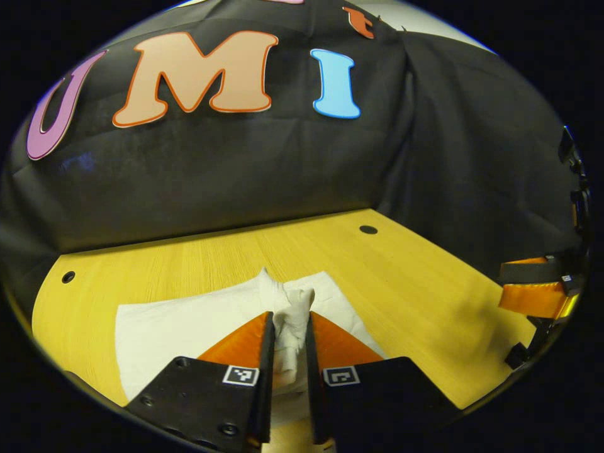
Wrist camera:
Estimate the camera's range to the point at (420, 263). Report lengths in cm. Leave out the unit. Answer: 40.1
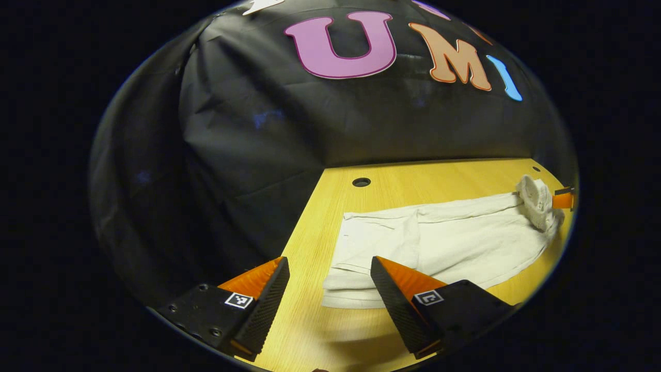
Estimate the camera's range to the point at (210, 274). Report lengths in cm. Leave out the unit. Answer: 42.2
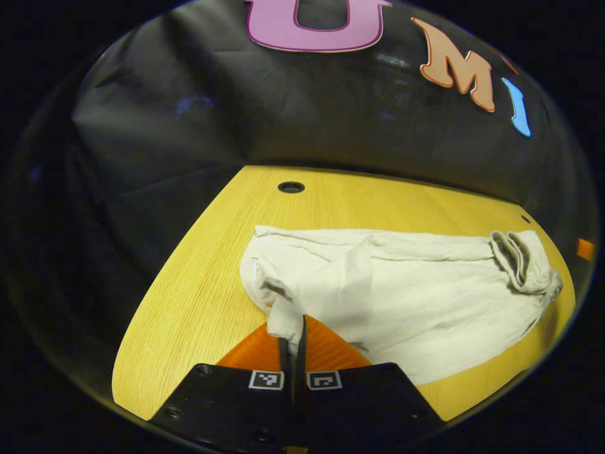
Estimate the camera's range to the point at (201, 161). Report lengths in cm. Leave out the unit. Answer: 40.9
